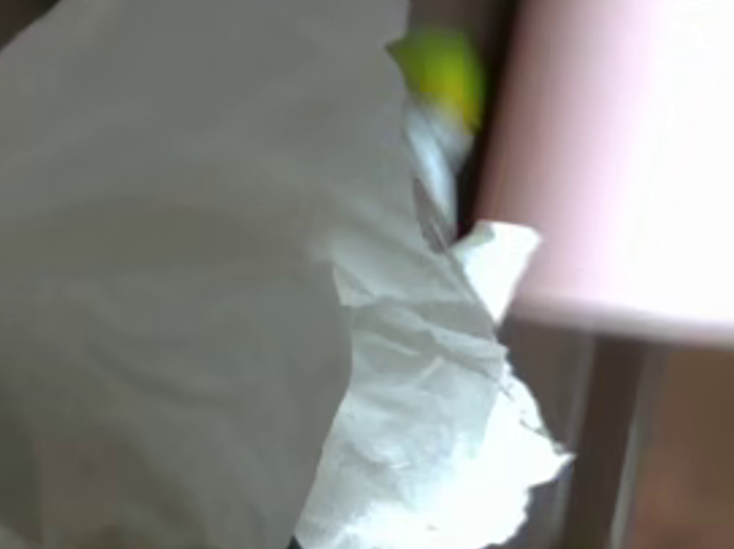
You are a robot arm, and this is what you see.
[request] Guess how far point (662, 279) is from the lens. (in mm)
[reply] Roughly 201mm.
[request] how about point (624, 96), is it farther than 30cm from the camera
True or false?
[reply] False.
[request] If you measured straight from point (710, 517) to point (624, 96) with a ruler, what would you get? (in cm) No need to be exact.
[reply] My estimate is 20cm.
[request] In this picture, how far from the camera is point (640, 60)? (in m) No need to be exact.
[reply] It's about 0.20m away.
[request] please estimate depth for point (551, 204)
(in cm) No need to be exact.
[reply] Looks like 21cm.
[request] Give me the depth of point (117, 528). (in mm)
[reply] Around 78mm.
